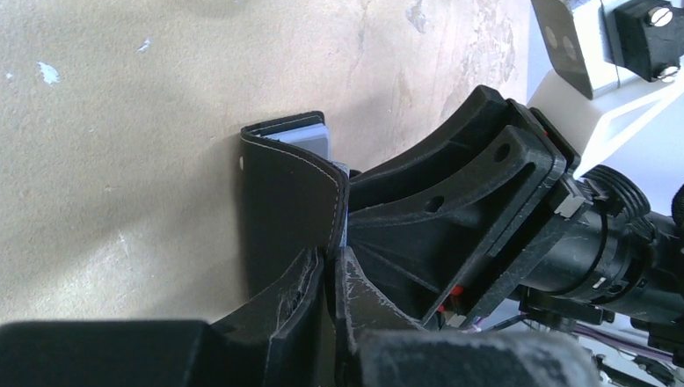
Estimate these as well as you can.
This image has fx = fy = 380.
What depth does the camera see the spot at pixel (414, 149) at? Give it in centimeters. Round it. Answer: 19 cm
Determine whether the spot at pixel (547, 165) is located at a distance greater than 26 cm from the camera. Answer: No
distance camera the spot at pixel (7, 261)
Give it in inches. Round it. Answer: 5 in
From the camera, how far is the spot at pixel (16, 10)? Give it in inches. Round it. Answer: 5 in
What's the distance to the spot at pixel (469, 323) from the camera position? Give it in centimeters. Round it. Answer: 18 cm
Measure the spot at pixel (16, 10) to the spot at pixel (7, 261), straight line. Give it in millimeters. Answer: 85 mm
